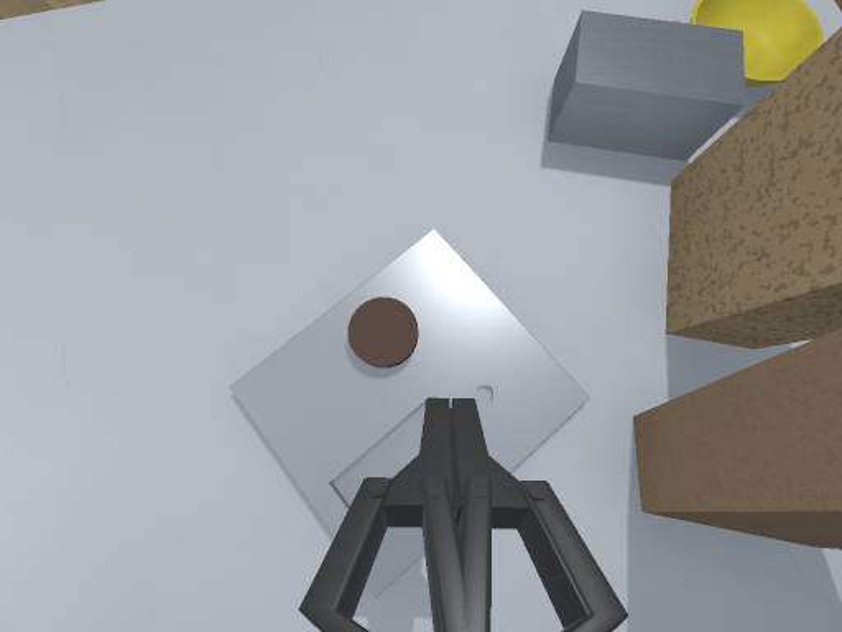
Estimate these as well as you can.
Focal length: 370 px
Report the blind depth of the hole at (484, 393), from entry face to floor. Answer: 0.3 cm
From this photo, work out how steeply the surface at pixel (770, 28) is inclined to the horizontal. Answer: 42 degrees
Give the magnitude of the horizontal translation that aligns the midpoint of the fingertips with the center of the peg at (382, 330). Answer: 5.0 cm
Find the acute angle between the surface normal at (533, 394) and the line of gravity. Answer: 0 degrees
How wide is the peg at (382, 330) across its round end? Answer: 3.7 cm
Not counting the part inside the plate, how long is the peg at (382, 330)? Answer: 1.0 cm
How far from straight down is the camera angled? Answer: 13 degrees
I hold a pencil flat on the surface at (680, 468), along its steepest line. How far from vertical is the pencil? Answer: 0 degrees
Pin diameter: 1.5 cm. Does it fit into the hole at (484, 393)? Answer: no
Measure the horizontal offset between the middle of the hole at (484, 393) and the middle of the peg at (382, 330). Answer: 6.3 cm
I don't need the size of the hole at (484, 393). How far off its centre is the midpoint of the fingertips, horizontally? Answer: 2.5 cm
